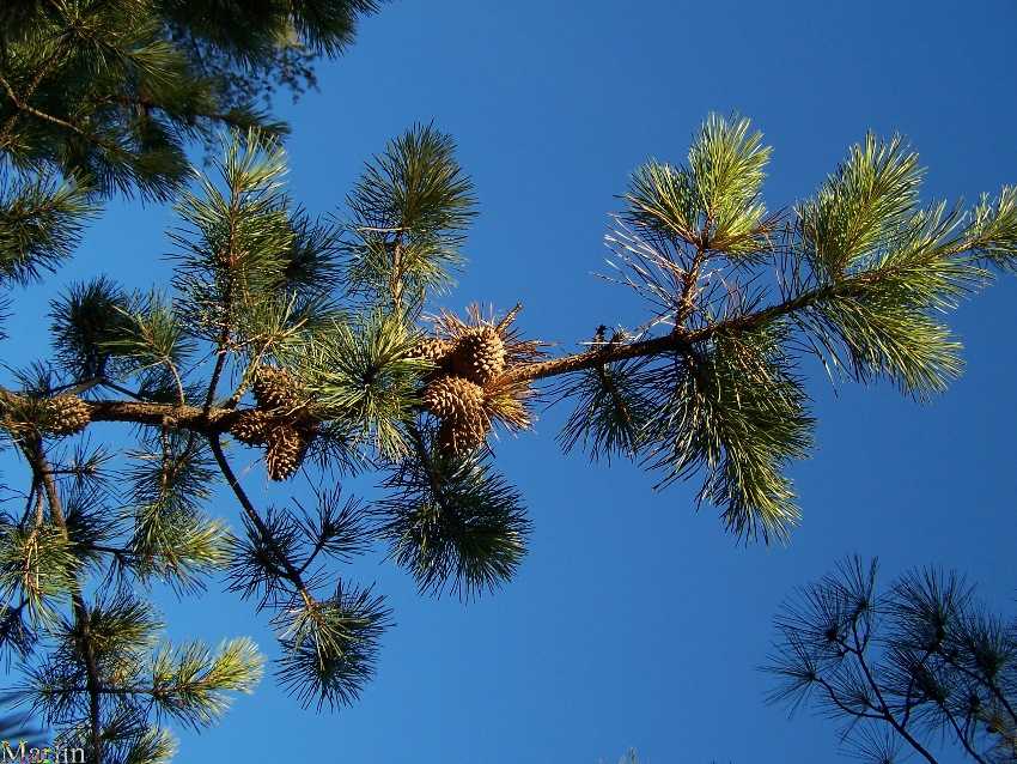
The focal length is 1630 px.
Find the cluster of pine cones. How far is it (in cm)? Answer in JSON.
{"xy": [462, 386], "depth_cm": 151.2}
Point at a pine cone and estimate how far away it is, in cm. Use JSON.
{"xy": [454, 398], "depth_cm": 150.3}
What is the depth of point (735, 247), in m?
1.554
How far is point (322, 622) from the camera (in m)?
1.672
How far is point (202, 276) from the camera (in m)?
1.606
